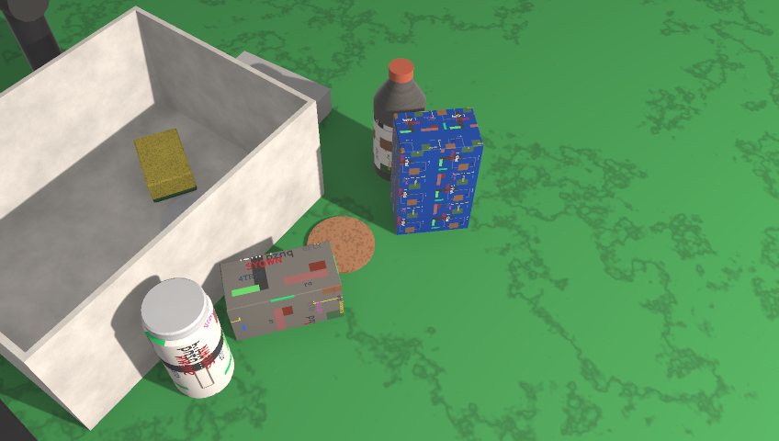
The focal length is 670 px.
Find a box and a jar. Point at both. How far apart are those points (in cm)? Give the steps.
Box: pixel (282, 290), depth ~ 73.9 cm
Jar: pixel (187, 336), depth ~ 63.3 cm
Gap in the image plane ~ 7.9 cm
Depth gap = 73.9 - 63.3 = 10.6 cm
Distance = sqrt(gap in the image plane**2 + depth gap**2) = sqrt(7.9**2 + 10.6**2) = 13.2 cm
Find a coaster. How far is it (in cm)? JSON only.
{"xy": [345, 242], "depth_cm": 86.2}
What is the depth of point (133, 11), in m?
0.87
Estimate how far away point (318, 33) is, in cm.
111.5
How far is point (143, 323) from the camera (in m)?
0.62
